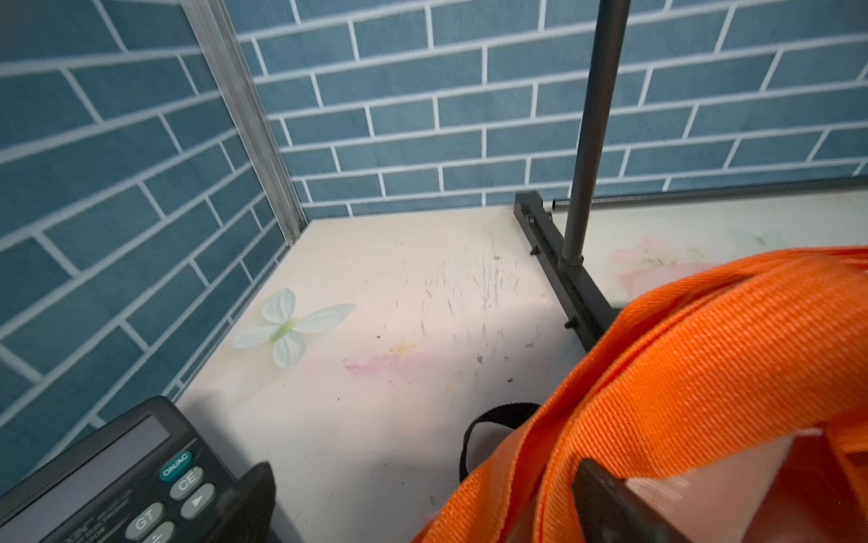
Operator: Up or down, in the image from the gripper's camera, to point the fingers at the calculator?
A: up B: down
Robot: B
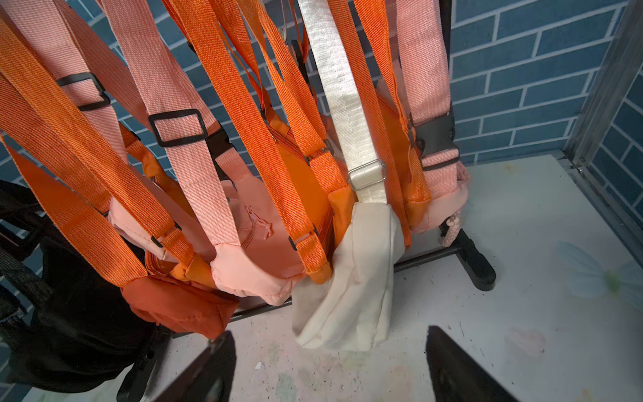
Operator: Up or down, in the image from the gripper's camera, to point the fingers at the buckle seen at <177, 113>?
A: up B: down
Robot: A
